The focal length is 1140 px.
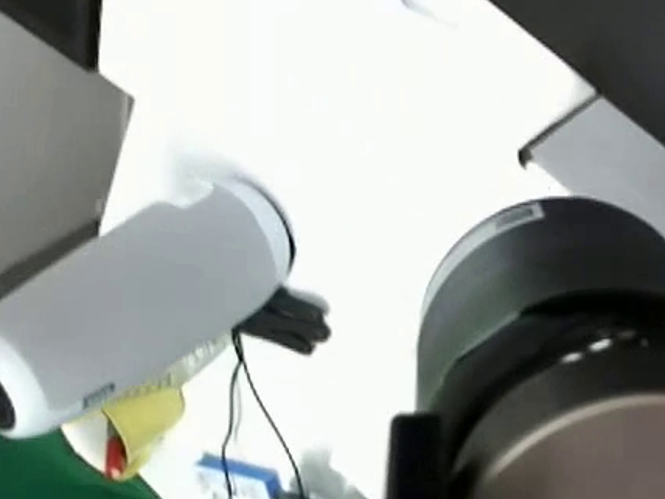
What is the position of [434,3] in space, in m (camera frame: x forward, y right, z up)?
(0.711, 0.063, 0.149)

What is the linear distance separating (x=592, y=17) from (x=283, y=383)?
47.5cm

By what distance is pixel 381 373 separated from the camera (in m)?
0.915

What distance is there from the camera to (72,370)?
2.548ft

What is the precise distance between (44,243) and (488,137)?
1.332 meters

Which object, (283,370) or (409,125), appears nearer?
(409,125)

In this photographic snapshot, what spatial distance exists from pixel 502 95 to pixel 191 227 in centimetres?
27.5

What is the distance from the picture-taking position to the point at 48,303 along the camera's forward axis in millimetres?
791

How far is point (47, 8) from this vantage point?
4.298 ft

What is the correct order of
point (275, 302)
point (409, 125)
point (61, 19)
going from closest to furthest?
point (409, 125), point (275, 302), point (61, 19)

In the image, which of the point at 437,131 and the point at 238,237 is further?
the point at 238,237

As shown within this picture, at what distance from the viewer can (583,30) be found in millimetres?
649

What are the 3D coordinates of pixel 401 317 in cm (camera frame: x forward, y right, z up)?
(86.7, 5.3, -5.3)

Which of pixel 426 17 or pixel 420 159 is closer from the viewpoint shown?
pixel 426 17

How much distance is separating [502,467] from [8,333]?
664 mm

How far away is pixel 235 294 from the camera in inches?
34.68

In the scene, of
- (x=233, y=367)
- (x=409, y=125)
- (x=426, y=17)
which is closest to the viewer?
(x=426, y=17)

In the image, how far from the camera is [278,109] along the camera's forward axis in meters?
0.845

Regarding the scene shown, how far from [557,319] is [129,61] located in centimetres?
79.1

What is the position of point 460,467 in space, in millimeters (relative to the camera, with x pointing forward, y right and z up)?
(153, 18, -30)

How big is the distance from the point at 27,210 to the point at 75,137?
0.141 m

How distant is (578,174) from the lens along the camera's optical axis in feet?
1.979

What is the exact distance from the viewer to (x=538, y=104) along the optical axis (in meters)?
0.695
